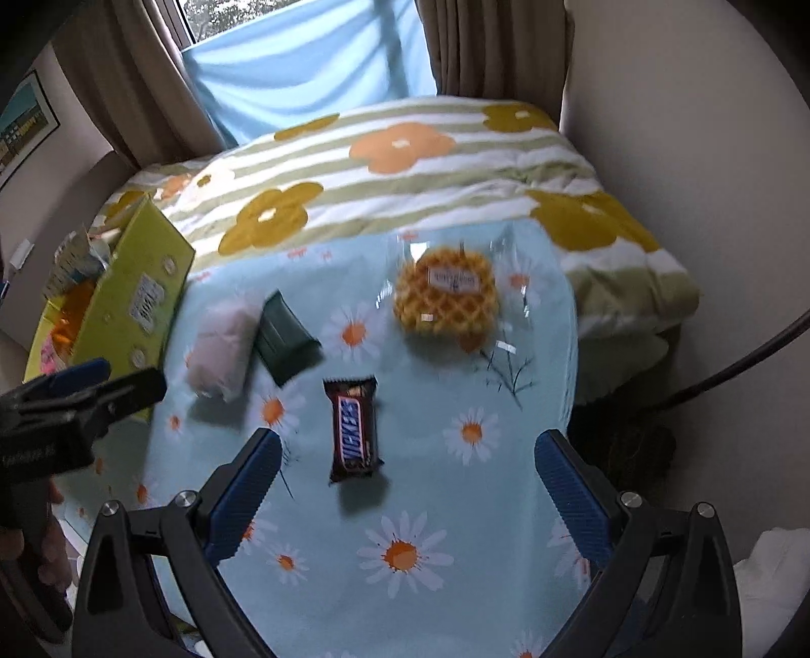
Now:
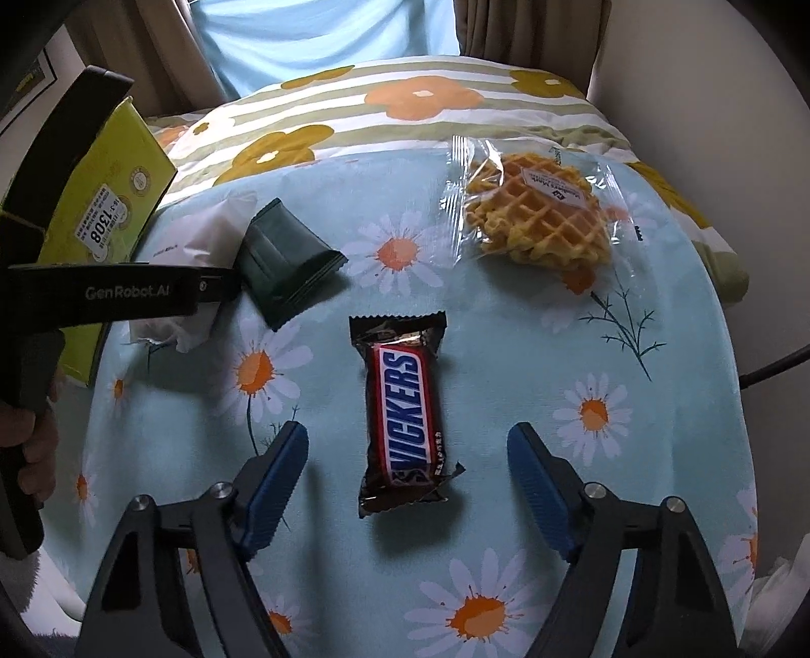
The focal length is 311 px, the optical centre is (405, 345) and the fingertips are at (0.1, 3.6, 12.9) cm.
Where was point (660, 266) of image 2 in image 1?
[546, 321]
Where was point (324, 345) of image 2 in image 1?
[312, 394]
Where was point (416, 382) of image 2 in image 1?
[357, 416]
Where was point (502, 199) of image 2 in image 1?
[413, 294]
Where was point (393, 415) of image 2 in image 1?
[344, 433]
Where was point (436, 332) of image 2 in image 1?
[370, 387]
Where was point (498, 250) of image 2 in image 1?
[412, 331]
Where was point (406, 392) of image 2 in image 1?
[352, 421]
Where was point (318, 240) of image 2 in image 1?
[303, 330]
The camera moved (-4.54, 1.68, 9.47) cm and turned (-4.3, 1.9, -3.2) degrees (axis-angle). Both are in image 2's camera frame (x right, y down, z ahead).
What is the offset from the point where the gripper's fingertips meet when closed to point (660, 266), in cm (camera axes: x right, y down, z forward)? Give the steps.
In image 1: (546, 321)
Lens distortion: too large to triangulate
Estimated depth ≈ 12.9 cm
Right of the camera ≈ 14.7 cm
Down from the camera ≈ -4.6 cm
Offset = (right, down, depth) - fingertips = (14.7, -4.6, 12.9) - (0.1, 3.6, 12.9) = (14.6, -8.2, 0.0) cm
If I closed now, would that point be between the fingertips? no
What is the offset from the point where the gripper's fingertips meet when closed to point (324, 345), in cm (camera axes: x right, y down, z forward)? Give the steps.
In image 1: (312, 394)
Lens distortion: too large to triangulate
Estimated depth ≈ 13.9 cm
Right of the camera = (x - centre x) × depth / focal length = (324 - 405) × 13.9 / 311 = -3.6 cm
Down from the camera = (y - centre y) × depth / focal length = (345 - 345) × 13.9 / 311 = 0.0 cm
Offset = (right, down, depth) - fingertips = (-3.6, 0.0, 13.9) - (0.1, 3.6, 12.9) = (-3.7, -3.6, 1.0) cm
If I closed now, would that point be between the fingertips? no
